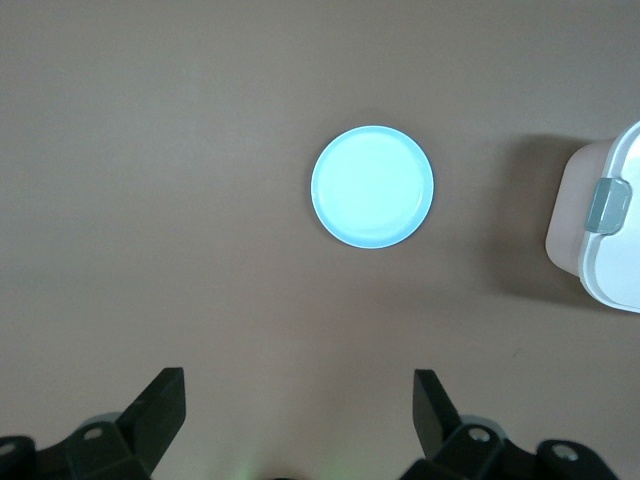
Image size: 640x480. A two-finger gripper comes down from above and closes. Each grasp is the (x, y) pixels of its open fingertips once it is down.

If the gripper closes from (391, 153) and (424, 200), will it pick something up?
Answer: No

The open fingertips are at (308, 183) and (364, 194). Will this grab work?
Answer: Yes

